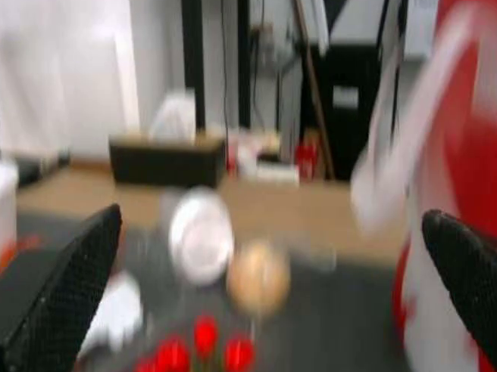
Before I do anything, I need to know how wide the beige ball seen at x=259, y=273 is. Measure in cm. Around 7.6 cm, I'd say.
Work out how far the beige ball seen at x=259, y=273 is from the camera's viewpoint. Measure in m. Maybe 0.437 m.
